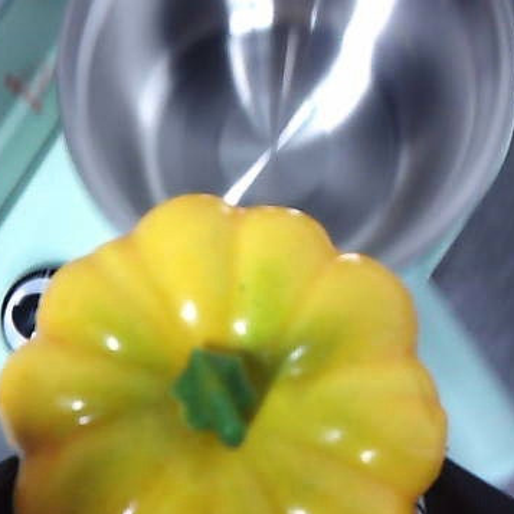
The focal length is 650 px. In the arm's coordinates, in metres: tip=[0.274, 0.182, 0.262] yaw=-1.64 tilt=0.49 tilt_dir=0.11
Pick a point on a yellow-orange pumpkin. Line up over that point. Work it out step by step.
Yellow-orange pumpkin: at (225, 424)
Spot straight below the gripper: (226, 476)
Offset right in the picture ~ 0.002 m
Offset up in the picture ~ 0.011 m
Picture right, in the arm's axes = (cos(yaw), sin(yaw)) = (cos(-1.64), sin(-1.64)) = (-0.069, -0.998)
Picture up, in the arm's axes = (-sin(yaw), cos(yaw)) = (0.998, -0.069)
Move = offset right * picture right + offset up * picture up = 0.002 * (-0.069, -0.998) + 0.011 * (0.998, -0.069) = (0.011, -0.003) m
Goal = tip + move = (0.274, 0.182) + (0.011, -0.003) = (0.285, 0.179) m
Length of the move = sqrt(0.011**2 + (-0.003)**2) = 0.011 m
Lined up to begin with (within 0.02 m)? 0.011 < 0.02, so yes
